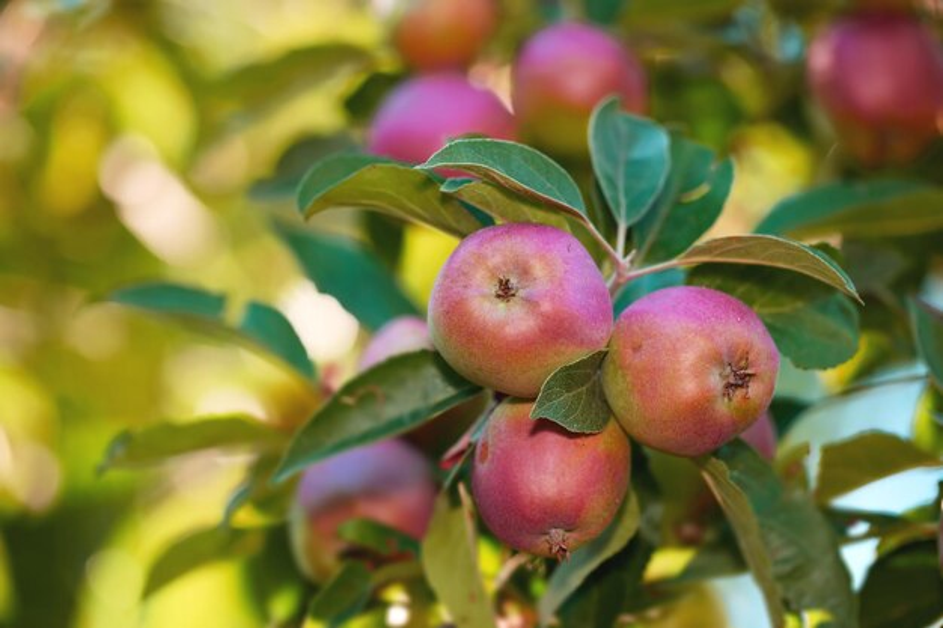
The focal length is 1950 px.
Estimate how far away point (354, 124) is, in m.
0.967
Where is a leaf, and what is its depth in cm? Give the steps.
Pixel: (378, 407)
Edges: (276, 473), (454, 371)
Size in pixels = √((454 − 276)² + (473 − 371)²) = 205 px
Real size ≈ 7.2 cm
Depth = focal length × real size / size in pixels = 1950 × 7.2 / 205 = 68.5 cm
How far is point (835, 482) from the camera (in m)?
0.739
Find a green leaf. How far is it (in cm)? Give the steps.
Pixel: (217, 323)
Edges: (112, 292), (314, 366)
Size in pixels = √((314 − 112)² + (366 − 292)²) = 215 px
Real size ≈ 8.7 cm
Depth = focal length × real size / size in pixels = 1950 × 8.7 / 215 = 78.9 cm
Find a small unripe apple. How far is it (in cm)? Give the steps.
Pixel: (518, 306)
Edges: (433, 335), (603, 279)
Size in pixels = √((603 − 433)² + (335 − 279)²) = 179 px
Real size ≈ 5.6 cm
Depth = focal length × real size / size in pixels = 1950 × 5.6 / 179 = 61.0 cm
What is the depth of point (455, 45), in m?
0.903
